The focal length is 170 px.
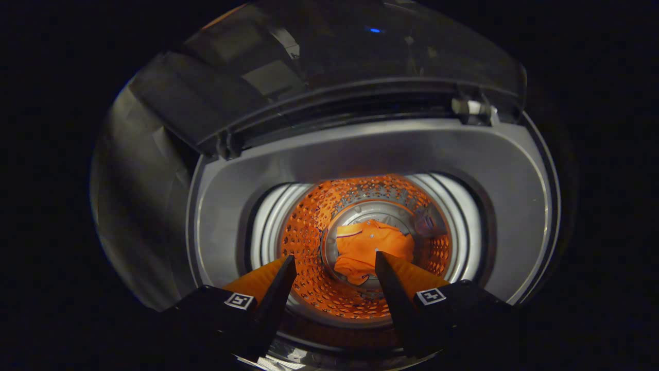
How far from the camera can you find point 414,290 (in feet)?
0.243

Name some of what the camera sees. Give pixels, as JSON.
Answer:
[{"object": "transparent lid", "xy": [329, 67]}, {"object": "hinge bracket", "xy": [471, 108]}, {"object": "perforated drum", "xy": [309, 242]}, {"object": "orange garment", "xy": [370, 245]}, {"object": "grey top panel", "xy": [231, 206]}, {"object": "top-loading washing machine", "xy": [360, 154]}]

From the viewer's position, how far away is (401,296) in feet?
0.233

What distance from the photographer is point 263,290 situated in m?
0.079

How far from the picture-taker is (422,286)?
0.076 metres
